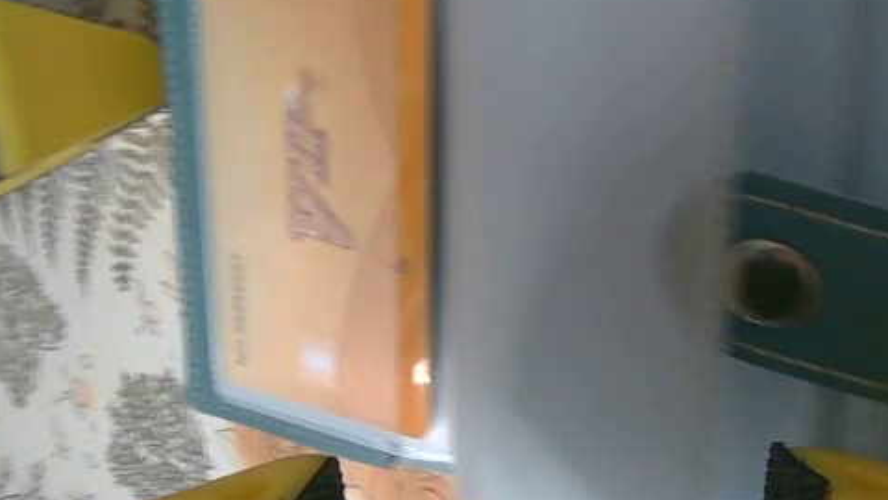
### If the image is covered over from the bottom upward, is the metal snap hidden before the orange-yellow credit card seen at (317, 78)?
Yes

### If the image were mistakenly rotated 180 degrees, which side of centre would the metal snap land on, right or left?
Left

### Suppose the camera were aimed squarely at the metal snap. Which way, right or left, should it pan to center the orange-yellow credit card seen at (317, 78)?
Left

### If I tell someone to run a cable straight from the camera to one object, which needs less cable, the orange-yellow credit card seen at (317, 78) or the metal snap?
The metal snap

### Reading the image line by line, starting at the top like a page of text, which of the orange-yellow credit card seen at (317, 78) or the metal snap comes earlier?
The orange-yellow credit card

